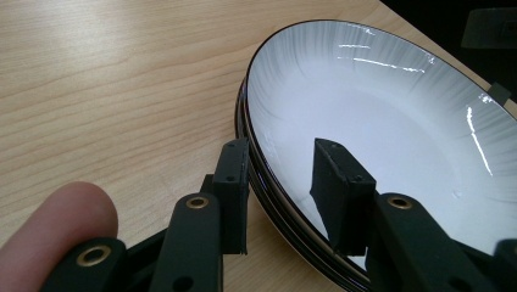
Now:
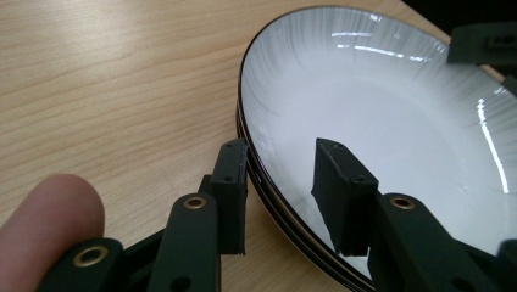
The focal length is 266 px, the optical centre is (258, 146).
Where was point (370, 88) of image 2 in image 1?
[364, 94]
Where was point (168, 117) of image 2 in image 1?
[166, 122]
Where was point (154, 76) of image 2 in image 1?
[151, 81]
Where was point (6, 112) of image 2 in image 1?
[0, 117]
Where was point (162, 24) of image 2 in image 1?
[159, 30]
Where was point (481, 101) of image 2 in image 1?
[469, 110]
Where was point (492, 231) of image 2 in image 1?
[484, 234]
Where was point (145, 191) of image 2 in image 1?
[143, 197]
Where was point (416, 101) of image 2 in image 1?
[409, 107]
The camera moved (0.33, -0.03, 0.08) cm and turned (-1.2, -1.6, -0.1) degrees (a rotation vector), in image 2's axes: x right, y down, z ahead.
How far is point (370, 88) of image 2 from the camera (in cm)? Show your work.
In image 1: (364, 94)
Lens distortion: small
Corrected for the turn = (364, 94) rotated by (1.2, 1.6, 0.1) degrees = (373, 88)
Shift in x = 373 − 370 = 3 px, too small to triangulate
Estimated depth ≈ 19.0 cm
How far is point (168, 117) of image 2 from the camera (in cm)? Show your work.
In image 1: (166, 122)
Lens distortion: small
Corrected for the turn = (166, 122) rotated by (1.2, 1.6, 0.1) degrees = (174, 116)
Shift in x = 174 − 168 = 6 px, too small to triangulate
Estimated depth ≈ 15.9 cm
